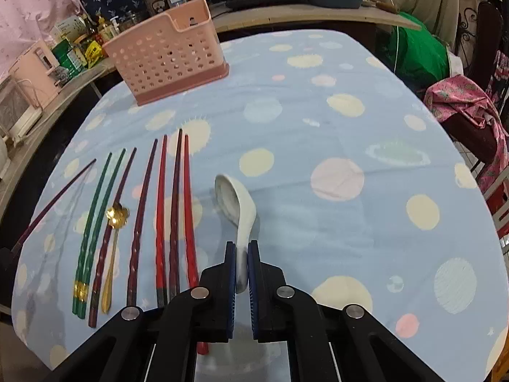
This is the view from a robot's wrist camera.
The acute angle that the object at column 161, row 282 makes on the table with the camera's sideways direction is 87°.
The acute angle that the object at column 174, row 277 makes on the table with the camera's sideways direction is 82°.
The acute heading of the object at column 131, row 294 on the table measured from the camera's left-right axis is 84°.
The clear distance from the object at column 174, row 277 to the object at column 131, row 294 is 1.2 in.
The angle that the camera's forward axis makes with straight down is 36°.
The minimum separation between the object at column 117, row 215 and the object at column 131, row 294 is 0.6 in.
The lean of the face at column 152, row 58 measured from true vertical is 1°.
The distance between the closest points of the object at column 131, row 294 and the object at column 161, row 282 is 0.7 in.
